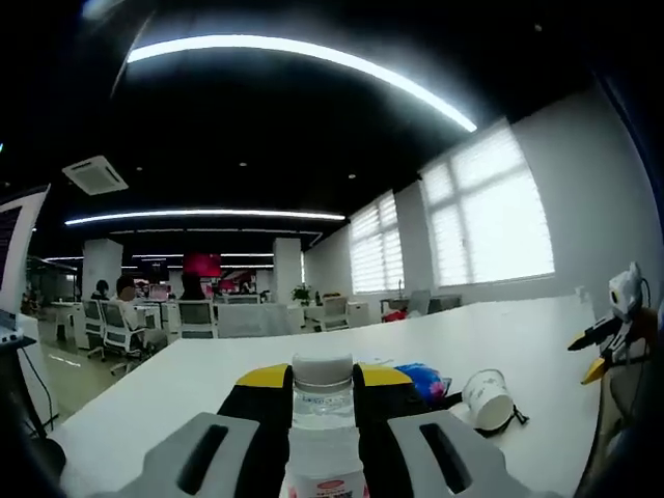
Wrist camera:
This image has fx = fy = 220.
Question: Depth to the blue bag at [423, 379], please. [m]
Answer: 0.309 meters.

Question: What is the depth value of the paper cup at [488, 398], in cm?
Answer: 18.1 centimeters.

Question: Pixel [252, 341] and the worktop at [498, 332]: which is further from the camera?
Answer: Pixel [252, 341].

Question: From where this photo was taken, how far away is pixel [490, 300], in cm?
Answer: 188.9 centimeters.

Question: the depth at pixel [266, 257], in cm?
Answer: 539.4 centimeters.

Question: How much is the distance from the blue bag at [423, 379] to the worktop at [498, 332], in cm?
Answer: 61.1 centimeters.

